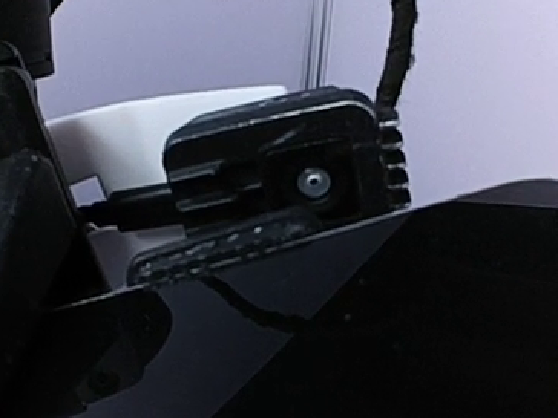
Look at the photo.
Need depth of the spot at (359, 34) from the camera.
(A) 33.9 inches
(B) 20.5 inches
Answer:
A
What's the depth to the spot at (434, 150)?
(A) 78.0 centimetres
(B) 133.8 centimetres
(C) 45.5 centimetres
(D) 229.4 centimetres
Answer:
A
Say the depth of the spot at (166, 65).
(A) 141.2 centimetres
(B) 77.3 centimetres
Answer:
B
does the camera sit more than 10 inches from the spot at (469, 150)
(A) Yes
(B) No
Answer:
A
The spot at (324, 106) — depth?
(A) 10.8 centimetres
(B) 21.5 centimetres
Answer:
A
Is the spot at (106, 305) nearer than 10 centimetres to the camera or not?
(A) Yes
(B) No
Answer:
A
